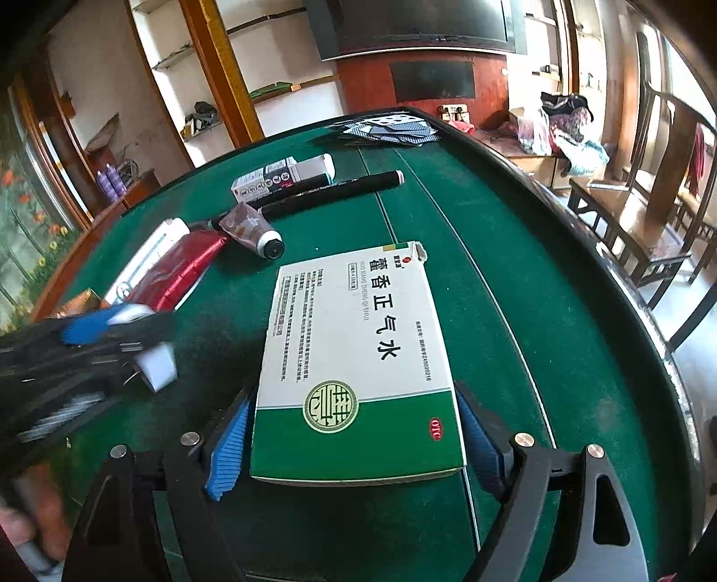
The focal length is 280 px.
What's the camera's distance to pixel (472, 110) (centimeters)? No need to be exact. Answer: 129 cm
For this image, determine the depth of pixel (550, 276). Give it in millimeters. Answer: 149 mm
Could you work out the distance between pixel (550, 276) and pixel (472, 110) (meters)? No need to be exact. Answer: 1.78 m
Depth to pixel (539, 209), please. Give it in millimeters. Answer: 186 mm
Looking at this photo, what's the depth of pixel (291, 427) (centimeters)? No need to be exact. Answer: 9 cm
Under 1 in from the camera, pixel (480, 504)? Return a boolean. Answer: false
